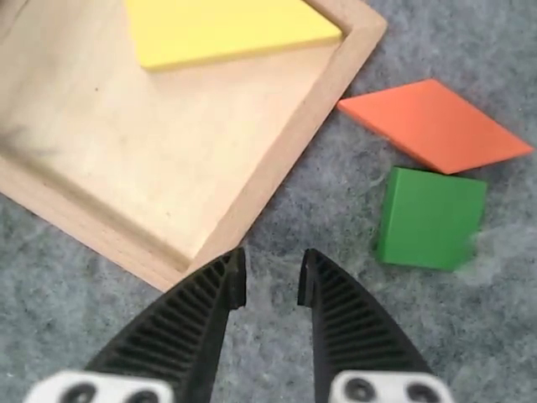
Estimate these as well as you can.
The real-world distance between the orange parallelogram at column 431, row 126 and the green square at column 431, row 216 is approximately 3 centimetres.
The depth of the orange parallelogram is 14 centimetres.
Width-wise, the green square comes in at 4 centimetres.
